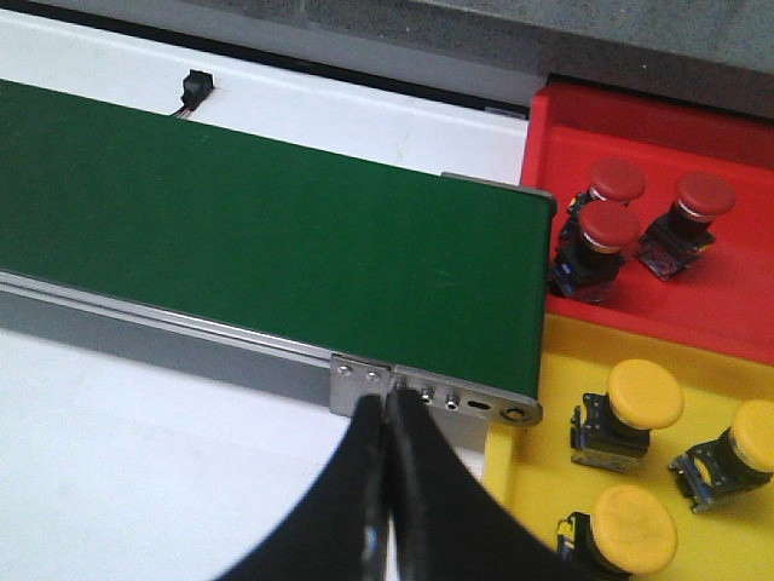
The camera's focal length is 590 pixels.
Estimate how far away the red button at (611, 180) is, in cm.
38.6
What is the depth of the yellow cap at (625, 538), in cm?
27.6
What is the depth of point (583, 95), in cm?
52.2
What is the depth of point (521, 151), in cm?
52.8
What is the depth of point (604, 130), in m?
0.540
